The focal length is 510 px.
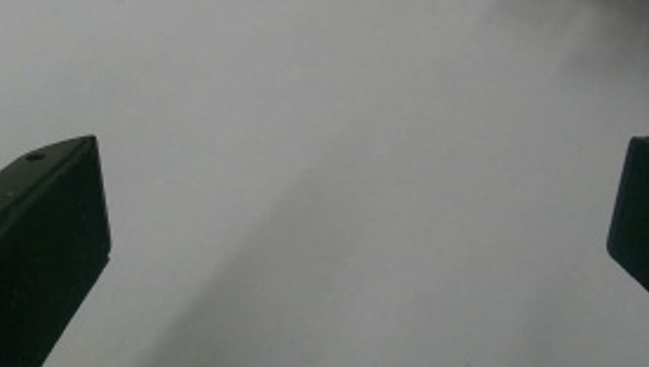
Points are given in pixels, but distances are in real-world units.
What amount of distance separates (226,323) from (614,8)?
26.7cm

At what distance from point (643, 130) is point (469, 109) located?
0.277ft

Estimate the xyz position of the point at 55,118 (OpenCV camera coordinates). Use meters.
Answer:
(-0.092, -0.022, 0.168)

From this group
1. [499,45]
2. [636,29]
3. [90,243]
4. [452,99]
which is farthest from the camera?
[636,29]

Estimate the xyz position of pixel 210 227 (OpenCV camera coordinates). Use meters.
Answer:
(-0.036, 0.014, 0.163)

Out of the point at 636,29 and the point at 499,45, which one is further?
the point at 636,29

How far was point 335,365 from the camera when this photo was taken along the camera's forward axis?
5.98 inches

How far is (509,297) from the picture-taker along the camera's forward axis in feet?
0.578

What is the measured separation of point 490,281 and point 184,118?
120mm

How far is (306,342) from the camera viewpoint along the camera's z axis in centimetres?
15.3

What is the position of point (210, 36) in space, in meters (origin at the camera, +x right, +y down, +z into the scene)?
(-0.047, -0.060, 0.203)

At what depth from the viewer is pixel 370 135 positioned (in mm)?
197

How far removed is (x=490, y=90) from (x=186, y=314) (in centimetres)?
15.7

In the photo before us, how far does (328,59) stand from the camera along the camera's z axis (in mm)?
212

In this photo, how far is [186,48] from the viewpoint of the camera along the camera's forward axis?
196 millimetres

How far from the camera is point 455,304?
6.70 inches

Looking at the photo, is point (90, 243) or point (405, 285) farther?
point (405, 285)

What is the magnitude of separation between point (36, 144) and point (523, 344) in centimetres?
17.0

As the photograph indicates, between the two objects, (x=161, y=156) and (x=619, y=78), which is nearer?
(x=161, y=156)

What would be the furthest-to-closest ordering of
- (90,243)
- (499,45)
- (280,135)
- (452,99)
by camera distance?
1. (499,45)
2. (452,99)
3. (280,135)
4. (90,243)

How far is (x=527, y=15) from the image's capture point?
0.260 metres

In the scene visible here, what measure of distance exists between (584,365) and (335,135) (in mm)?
112

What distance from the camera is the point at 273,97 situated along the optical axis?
0.195 m
